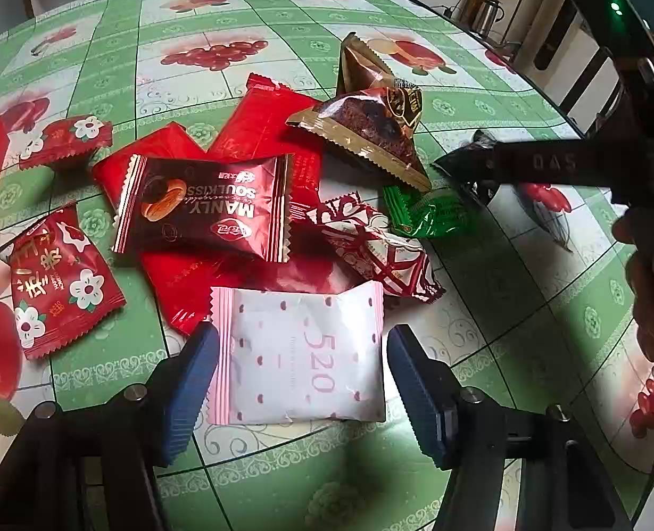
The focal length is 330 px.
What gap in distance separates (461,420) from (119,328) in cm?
12.9

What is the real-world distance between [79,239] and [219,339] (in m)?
0.084

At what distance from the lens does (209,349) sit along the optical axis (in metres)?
0.101

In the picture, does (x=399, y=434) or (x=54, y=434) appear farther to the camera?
(x=399, y=434)

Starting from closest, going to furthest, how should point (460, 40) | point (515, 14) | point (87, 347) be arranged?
point (87, 347) < point (460, 40) < point (515, 14)

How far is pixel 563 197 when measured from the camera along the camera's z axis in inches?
8.69

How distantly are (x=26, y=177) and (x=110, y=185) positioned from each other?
8.8 cm

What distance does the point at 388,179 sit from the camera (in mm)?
181

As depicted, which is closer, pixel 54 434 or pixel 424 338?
pixel 54 434

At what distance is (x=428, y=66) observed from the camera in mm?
278

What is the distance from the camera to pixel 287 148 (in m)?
0.150

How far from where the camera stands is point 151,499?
42 mm

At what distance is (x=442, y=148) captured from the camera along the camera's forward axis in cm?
21.2

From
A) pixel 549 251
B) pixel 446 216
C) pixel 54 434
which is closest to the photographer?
pixel 54 434

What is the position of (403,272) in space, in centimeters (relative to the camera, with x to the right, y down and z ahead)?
(3.2, 0.3, 13.4)

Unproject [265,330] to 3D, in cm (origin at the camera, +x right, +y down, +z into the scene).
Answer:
(-2.2, 2.3, 11.3)

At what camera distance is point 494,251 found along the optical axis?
0.574 ft

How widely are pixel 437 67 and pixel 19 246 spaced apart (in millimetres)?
371

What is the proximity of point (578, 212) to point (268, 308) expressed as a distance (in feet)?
0.870

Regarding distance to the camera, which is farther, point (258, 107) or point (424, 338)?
point (258, 107)

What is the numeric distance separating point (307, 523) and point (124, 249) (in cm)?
13.1

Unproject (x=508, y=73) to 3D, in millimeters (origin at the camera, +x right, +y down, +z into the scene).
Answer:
(240, -240, 320)

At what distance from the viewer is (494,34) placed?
1688 mm
